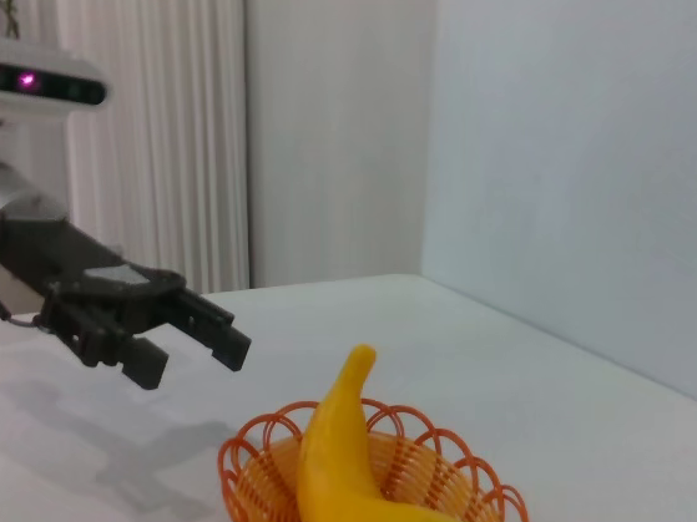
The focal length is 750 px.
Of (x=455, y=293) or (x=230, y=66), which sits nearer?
(x=455, y=293)

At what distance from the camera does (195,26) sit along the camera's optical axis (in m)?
1.588

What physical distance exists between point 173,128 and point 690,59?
1.241 meters

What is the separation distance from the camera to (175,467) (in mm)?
464

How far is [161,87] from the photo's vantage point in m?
1.584

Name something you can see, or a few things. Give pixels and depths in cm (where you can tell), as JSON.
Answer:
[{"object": "banana", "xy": [348, 472]}, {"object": "basket", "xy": [253, 467], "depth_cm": 38.0}]

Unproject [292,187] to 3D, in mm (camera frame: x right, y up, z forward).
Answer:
(-116, 153, 1564)

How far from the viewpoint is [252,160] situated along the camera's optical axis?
1.780 meters

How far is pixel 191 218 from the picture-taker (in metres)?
1.716

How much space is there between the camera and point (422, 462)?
383mm

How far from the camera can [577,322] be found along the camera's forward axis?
0.691 metres

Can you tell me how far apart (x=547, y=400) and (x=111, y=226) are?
1.225 metres

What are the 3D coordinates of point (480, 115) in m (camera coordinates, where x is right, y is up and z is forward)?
(0.139, 0.154, 0.800)

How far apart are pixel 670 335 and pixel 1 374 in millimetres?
531

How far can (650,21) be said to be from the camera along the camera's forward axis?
595 millimetres

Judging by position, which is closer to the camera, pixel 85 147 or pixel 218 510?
pixel 218 510

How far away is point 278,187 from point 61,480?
4.033ft

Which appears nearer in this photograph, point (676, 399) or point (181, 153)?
point (676, 399)
